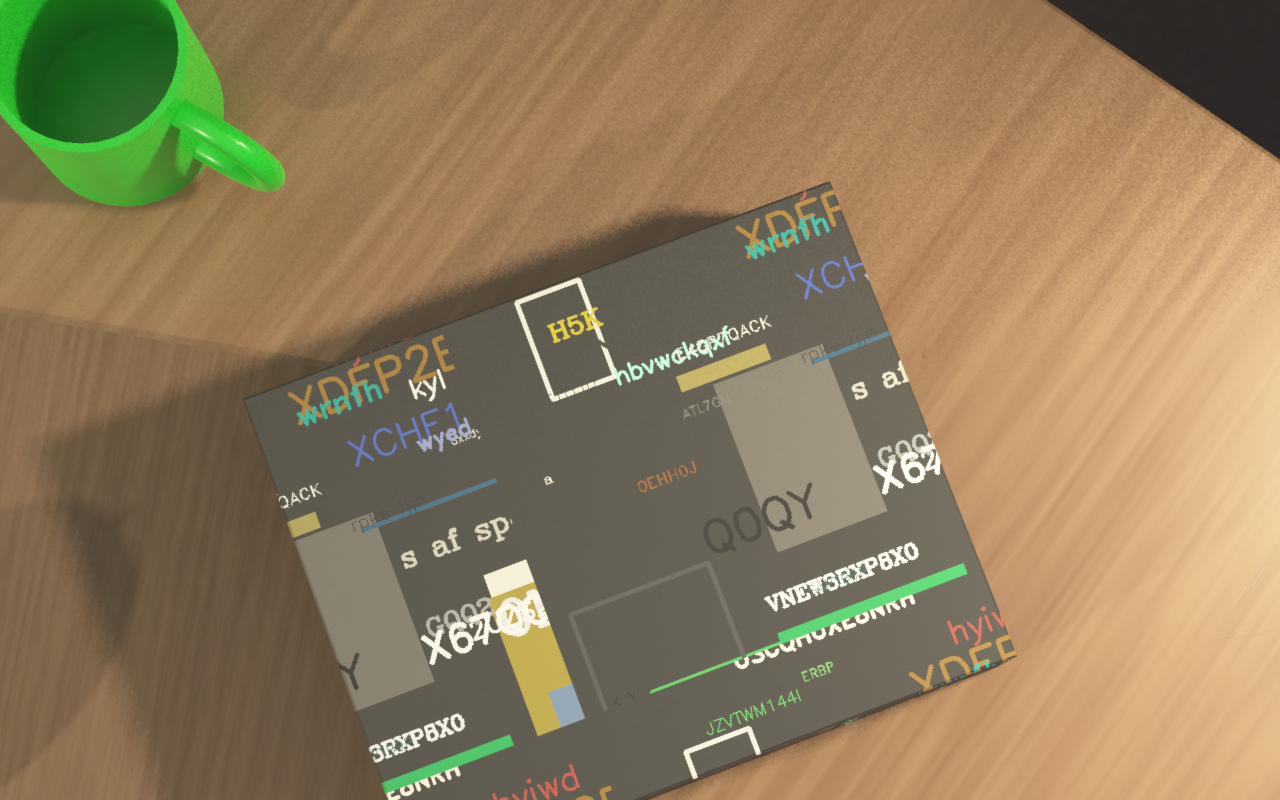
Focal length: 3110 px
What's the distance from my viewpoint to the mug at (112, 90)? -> around 111.0 cm
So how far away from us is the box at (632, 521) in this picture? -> around 102.7 cm
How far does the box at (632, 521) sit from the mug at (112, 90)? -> around 25.3 cm
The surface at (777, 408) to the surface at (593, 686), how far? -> around 11.0 cm
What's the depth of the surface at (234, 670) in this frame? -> around 108.2 cm
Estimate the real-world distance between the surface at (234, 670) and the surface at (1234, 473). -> around 35.7 cm
